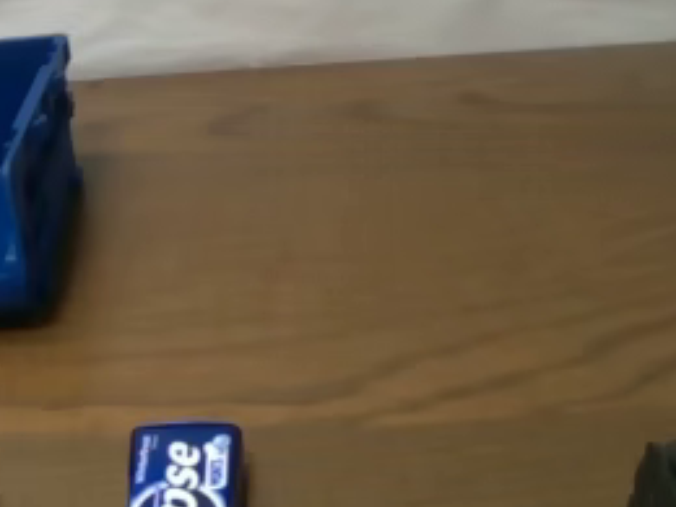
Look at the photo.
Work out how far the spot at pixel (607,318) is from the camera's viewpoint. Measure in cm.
37.5cm
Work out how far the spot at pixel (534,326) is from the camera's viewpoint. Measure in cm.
37.2cm
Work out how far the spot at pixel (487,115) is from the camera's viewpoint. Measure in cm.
52.6cm
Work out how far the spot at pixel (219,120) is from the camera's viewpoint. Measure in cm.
52.2cm
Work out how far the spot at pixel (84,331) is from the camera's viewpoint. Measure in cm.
36.5cm
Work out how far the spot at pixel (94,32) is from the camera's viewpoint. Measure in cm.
55.4cm
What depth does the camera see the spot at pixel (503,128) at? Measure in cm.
51.4cm
